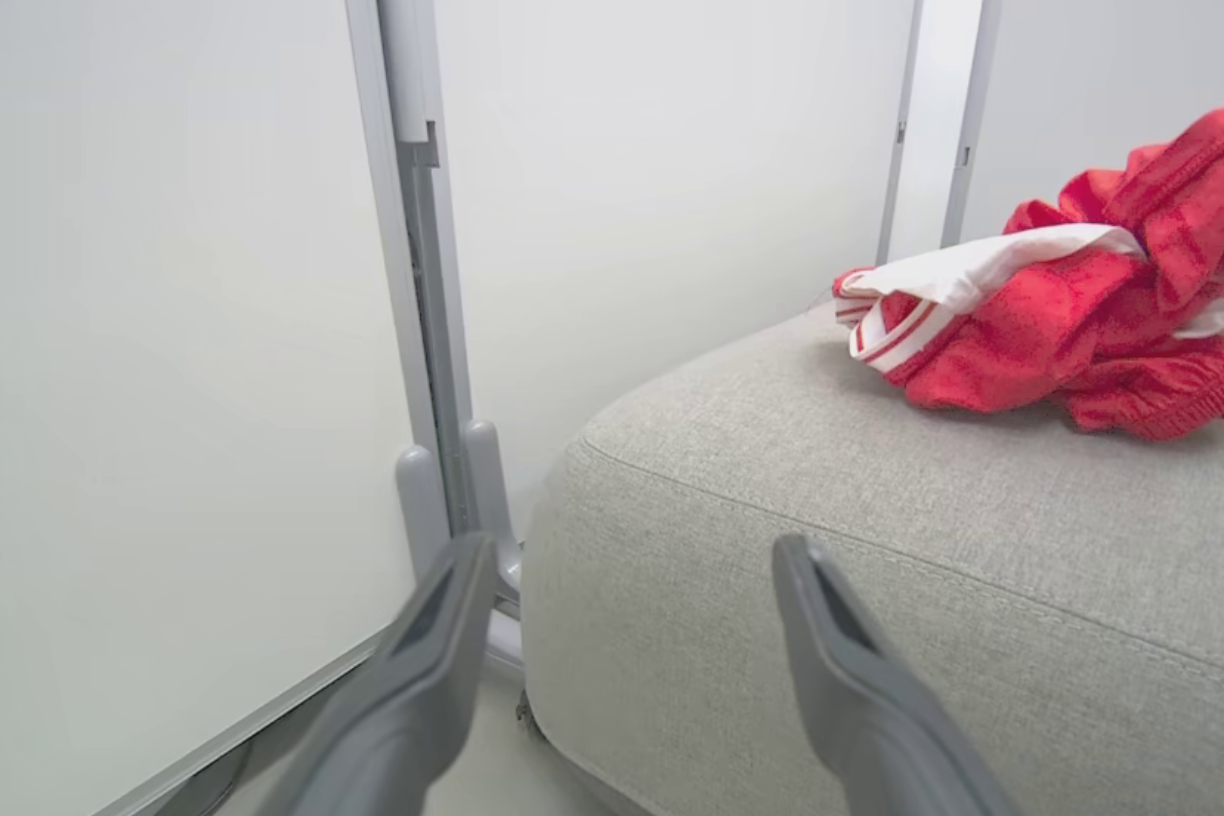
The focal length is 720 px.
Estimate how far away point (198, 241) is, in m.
0.460
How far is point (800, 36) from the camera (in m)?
0.950
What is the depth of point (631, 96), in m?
0.741
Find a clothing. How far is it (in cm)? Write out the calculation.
Position in the image: (1094, 309)
Edges: (1072, 180), (1183, 433)
Apparent span = √((1183 - 1072)² + (433 - 180)²) = 276 px
Real span ≈ 13.3 cm
Depth = focal length · real span / apparent span = 720 · 13.3 / 276 = 34.7 cm
